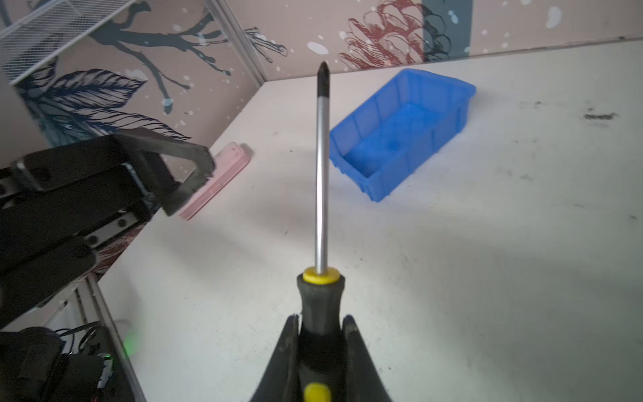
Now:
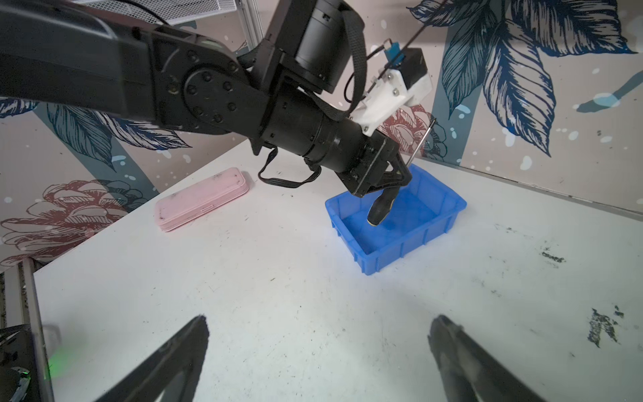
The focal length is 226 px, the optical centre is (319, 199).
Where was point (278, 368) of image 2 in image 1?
hidden
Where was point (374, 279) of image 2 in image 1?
[385, 204]
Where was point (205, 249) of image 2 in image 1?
[222, 224]
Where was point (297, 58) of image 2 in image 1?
moved
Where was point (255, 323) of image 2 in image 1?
[278, 275]
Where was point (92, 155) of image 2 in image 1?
hidden
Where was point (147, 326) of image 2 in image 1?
[189, 300]
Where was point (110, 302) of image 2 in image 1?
[157, 289]
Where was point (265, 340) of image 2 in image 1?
[288, 287]
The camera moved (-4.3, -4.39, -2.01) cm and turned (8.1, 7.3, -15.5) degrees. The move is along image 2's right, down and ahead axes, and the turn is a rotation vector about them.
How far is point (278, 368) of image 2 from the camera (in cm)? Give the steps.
Same point in image 1: hidden, so can't triangulate
Estimated depth ≈ 29.0 cm
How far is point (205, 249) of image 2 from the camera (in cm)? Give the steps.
Same point in image 1: (222, 224)
Lens distortion: small
Corrected for the turn = (222, 224) rotated by (-8.1, -7.3, 15.5) degrees = (176, 226)
Parallax in x = 176 - 205 = -29 px
Pixels from centre = 176 - 319 = -143 px
Depth = (focal length * move right - pixels from centre * move ahead) / parallax = (226 * (-4.3) - (-143) * (-2.01)) / (-29) = (-971.8 - 287.43) / (-29) = -1259.23 / (-29) = 43.4 cm
